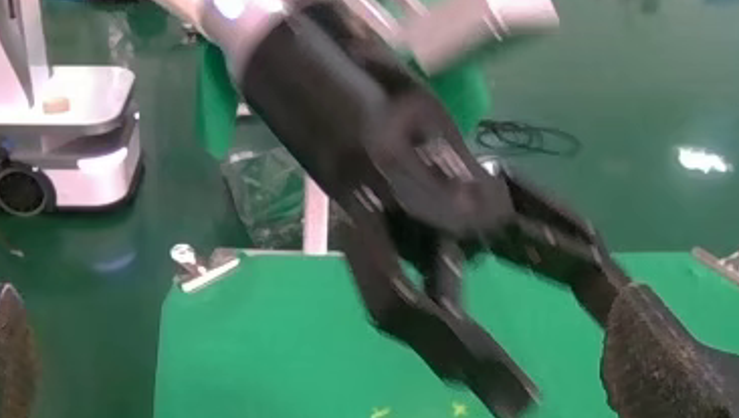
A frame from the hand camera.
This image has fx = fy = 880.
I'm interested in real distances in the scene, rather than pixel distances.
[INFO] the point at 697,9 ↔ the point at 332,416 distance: 331 centimetres
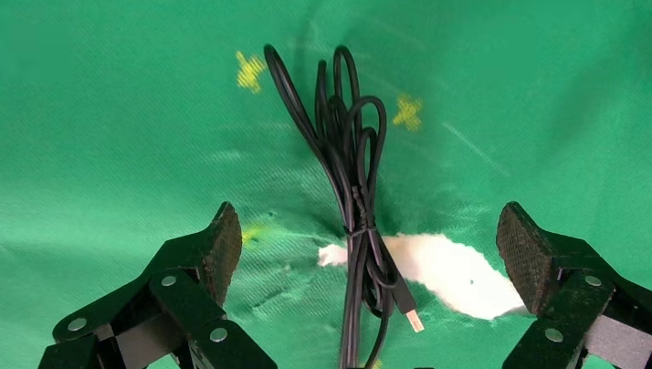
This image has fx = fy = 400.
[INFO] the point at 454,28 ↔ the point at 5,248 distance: 21 centimetres
